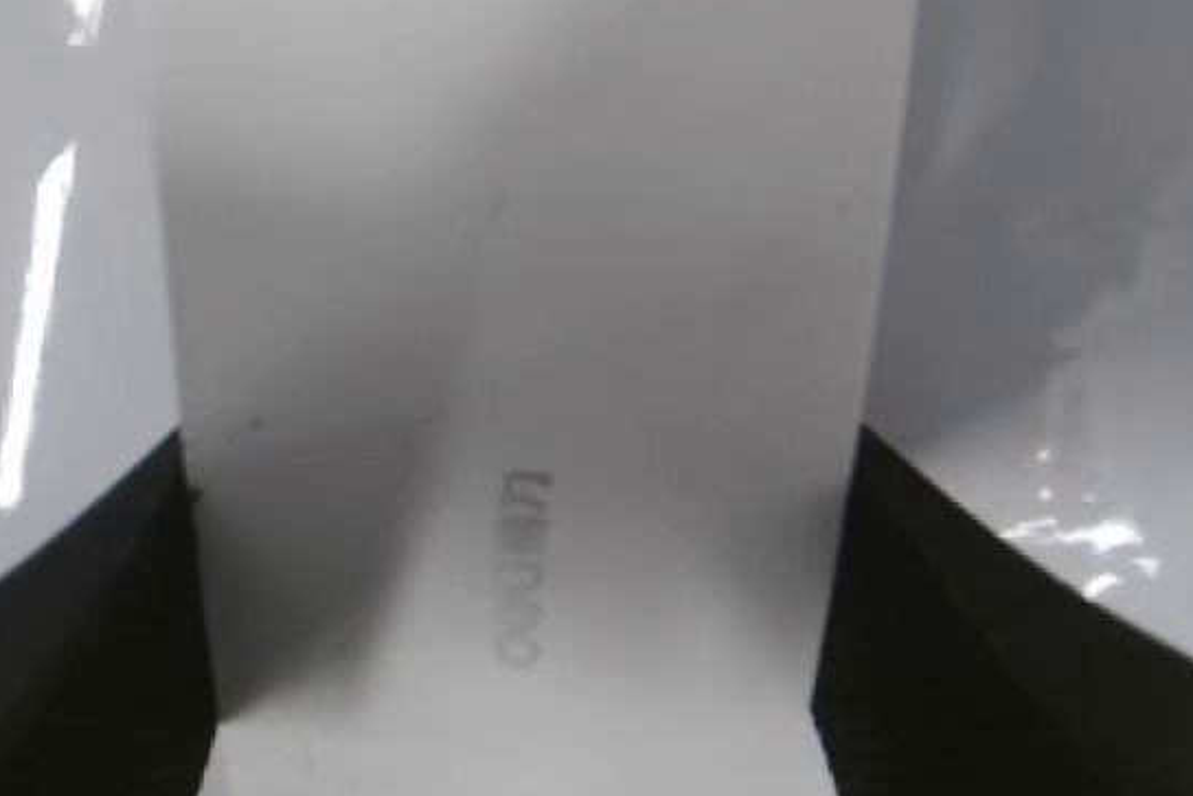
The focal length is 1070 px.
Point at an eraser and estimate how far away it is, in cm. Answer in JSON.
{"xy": [520, 205], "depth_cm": 9.2}
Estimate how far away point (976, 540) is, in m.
0.089
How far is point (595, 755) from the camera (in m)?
0.109
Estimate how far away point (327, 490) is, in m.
0.099
